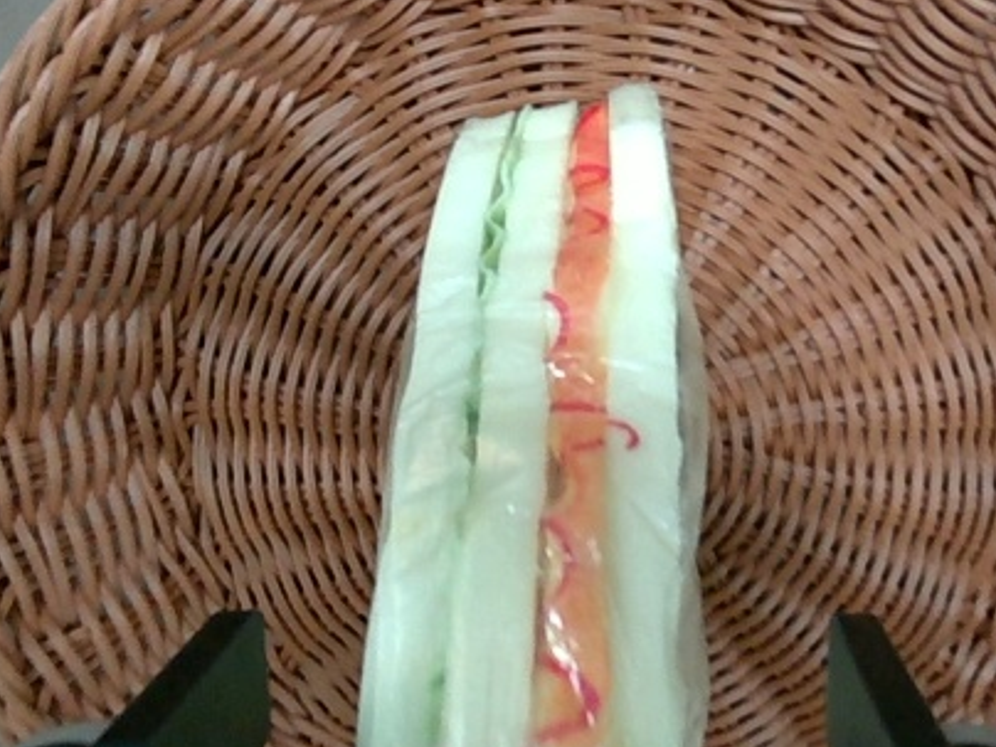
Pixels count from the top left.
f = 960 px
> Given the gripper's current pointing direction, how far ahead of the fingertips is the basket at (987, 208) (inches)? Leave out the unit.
3.0
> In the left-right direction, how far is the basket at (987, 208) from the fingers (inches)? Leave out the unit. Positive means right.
+3.9
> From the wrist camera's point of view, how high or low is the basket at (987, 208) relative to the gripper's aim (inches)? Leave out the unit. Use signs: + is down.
-2.7
